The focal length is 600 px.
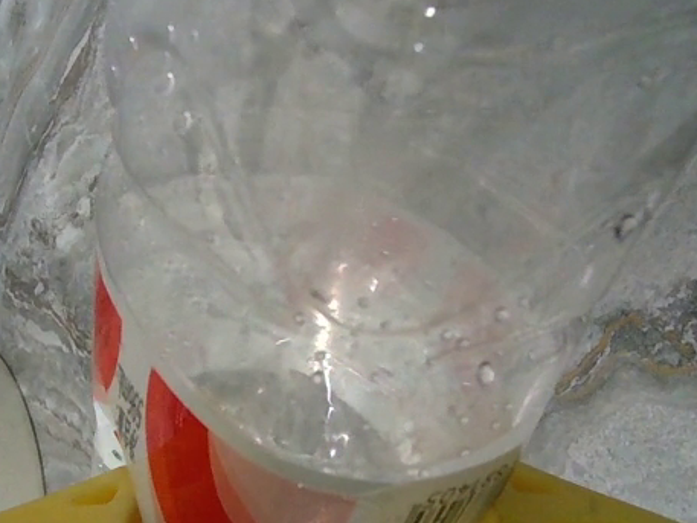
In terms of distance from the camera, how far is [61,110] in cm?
37.5

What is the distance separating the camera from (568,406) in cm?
18.5

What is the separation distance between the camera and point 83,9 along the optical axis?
0.351 metres

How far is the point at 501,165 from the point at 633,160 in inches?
1.44

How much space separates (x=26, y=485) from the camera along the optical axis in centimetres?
42.0

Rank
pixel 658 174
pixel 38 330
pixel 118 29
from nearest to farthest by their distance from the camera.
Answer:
pixel 658 174 → pixel 118 29 → pixel 38 330

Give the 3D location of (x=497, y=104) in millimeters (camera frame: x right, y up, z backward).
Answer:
(46, 49, -190)

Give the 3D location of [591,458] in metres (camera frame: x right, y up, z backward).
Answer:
(0.072, -0.059, -0.182)

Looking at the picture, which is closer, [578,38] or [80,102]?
[578,38]

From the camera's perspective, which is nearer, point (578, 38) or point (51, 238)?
point (578, 38)

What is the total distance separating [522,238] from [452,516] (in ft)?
0.410

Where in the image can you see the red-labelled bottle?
(316, 282)

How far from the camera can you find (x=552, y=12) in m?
0.180

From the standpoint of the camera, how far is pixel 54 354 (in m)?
0.407

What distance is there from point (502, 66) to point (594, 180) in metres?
0.046

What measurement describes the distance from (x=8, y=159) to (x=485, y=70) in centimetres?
38.9

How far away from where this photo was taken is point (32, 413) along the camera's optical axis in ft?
1.436

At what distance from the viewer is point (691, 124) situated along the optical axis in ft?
0.527
